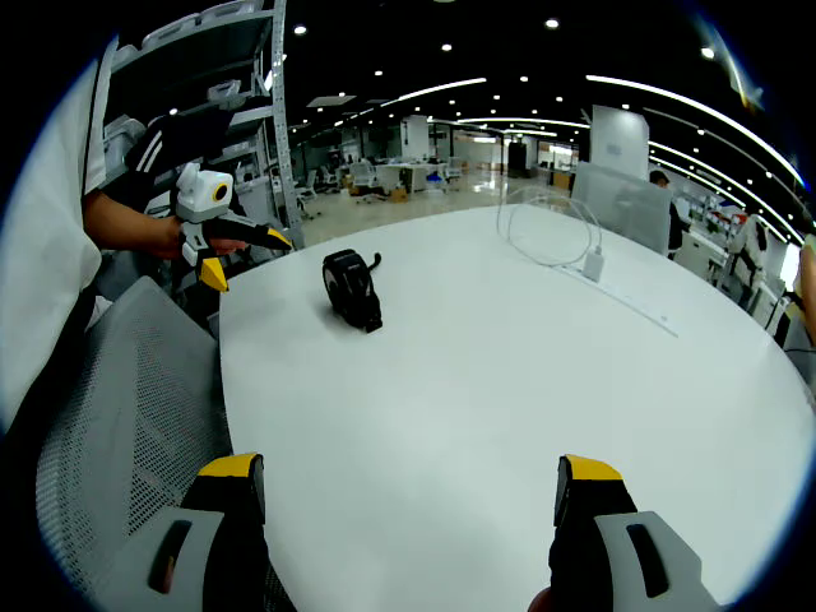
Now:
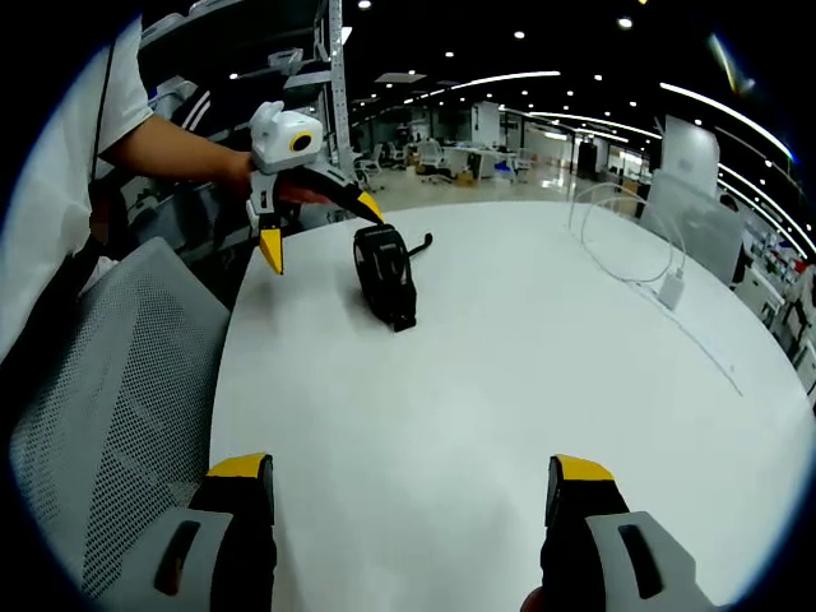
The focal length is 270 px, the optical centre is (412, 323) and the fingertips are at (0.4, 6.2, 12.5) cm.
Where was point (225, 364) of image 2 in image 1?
[226, 387]
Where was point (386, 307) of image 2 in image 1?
[357, 315]
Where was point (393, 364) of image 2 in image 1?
[367, 364]
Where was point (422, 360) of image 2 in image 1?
[392, 358]
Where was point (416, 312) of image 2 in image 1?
[382, 315]
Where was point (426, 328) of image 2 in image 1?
[391, 328]
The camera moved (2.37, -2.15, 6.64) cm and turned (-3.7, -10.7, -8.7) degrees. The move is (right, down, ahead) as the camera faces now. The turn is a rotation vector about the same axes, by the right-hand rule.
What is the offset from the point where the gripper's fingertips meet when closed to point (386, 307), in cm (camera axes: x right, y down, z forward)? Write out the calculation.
Match in image 1: (357, 315)
Lens distortion: small
With the camera's turn undone = (357, 315) rotated by (3.7, 10.7, 8.7) degrees = (411, 294)
Shift in x = 411 − 386 = 25 px
Pixels from centre = 411 − 412 = -1 px
Depth = (focal length × move right − pixels from centre × move ahead) ÷ shift = (270 × 2.37 − (-1) × 6.64) ÷ 25 = (639.9 − (-6.64)) ÷ 25 = 646.54 ÷ 25 = 25.9 cm
Right of the camera = (x − centre x) × depth ÷ focal length = (386 − 412) × 25.9 ÷ 270 = -2.5 cm
Down from the camera = (y − centre y) × depth ÷ focal length = (307 − 323) × 25.9 ÷ 270 = -1.5 cm
Offset = (right, down, depth) − fingertips = (-2.5, -1.5, 25.9) − (0.4, 6.2, 12.5) = (-2.9, -7.7, 13.4) cm
Is that point where the fingertips would close? no
